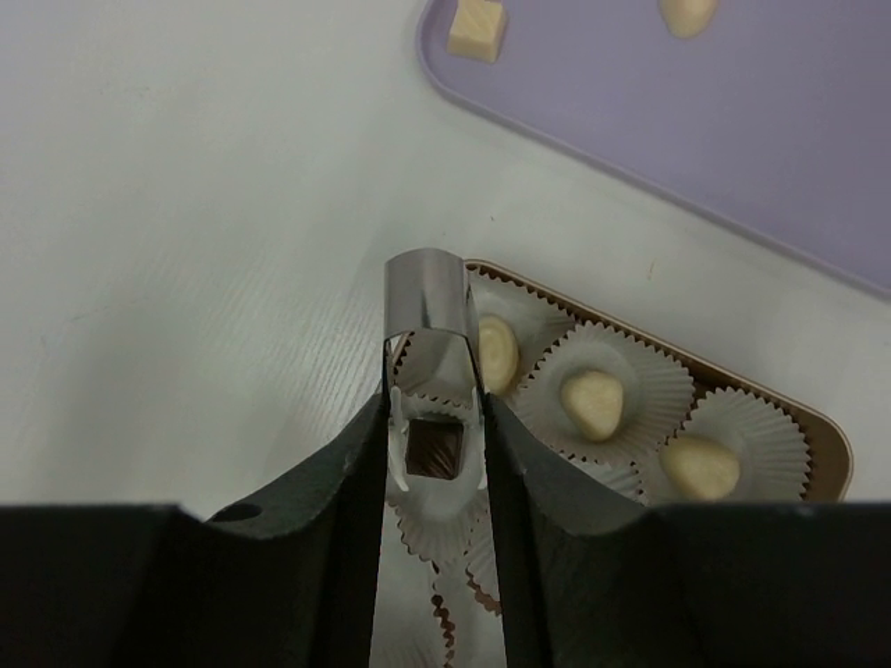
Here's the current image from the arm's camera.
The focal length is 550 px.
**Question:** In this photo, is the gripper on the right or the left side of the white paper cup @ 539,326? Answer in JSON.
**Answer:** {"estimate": "left"}

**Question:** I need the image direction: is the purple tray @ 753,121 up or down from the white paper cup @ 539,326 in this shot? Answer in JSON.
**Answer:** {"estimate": "up"}

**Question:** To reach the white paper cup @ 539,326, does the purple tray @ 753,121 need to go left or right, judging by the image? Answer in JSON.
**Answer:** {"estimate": "left"}

